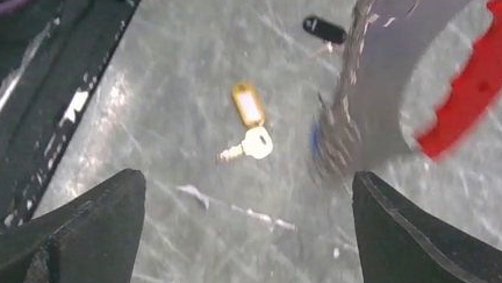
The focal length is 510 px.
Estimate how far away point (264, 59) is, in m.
0.507
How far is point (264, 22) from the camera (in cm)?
52.4
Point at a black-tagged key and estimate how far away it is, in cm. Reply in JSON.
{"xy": [329, 32], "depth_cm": 53.0}
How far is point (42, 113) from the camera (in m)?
0.448
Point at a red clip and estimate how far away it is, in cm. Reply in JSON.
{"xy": [500, 47], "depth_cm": 22.5}
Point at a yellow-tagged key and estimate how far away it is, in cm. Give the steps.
Pixel: (243, 93)
Opposite edges: (238, 82), (258, 126)
Size in the image = √((258 - 238)² + (126 - 82)²) = 48 px
Actual size ≈ 4.8 cm
Distance from the camera = focal length × actual size / size in the image = 510 × 4.8 / 48 = 51.0 cm
